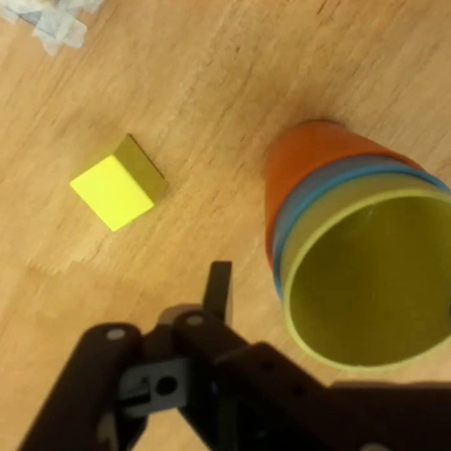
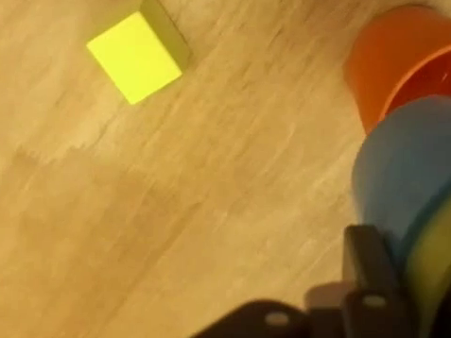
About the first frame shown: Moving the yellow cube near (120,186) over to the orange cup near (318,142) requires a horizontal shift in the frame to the right.
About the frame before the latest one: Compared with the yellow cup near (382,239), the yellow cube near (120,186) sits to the left in the photo.
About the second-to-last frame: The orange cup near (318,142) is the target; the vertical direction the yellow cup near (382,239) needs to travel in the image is up.
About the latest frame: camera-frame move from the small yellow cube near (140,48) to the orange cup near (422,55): 11.3 cm to the right, 1.0 cm down and 3.8 cm back
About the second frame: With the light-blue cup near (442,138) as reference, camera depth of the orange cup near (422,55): farther.
